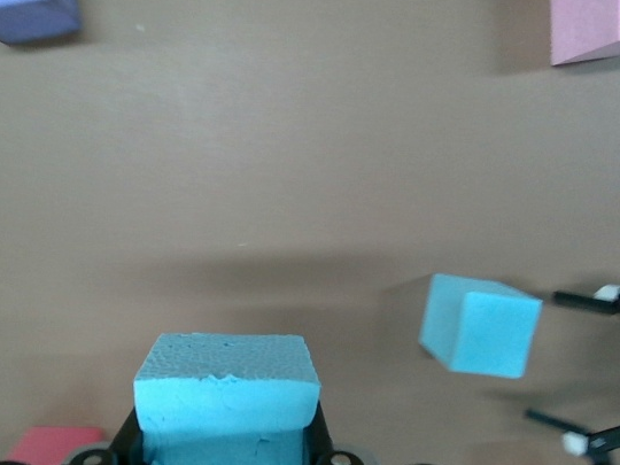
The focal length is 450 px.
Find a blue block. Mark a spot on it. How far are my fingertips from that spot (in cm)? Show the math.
Where the fingertips would meet: pixel (228, 422), depth ≈ 16.4 cm
Blue block: pixel (480, 323), depth ≈ 30.3 cm
Forward = object depth - fingertip depth = 30.3 - 16.4 = 13.9 cm
Right of the fingertips ≈ 16.4 cm
Down from the fingertips ≈ -1.5 cm
Total distance = sqrt(forward^2 + right^2 + down^2) = sqrt(13.9^2 + 16.4^2 + (-1.5)^2) = 21.6 cm
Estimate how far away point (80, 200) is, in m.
0.349
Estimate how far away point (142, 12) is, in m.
0.326
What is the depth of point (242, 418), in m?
0.131
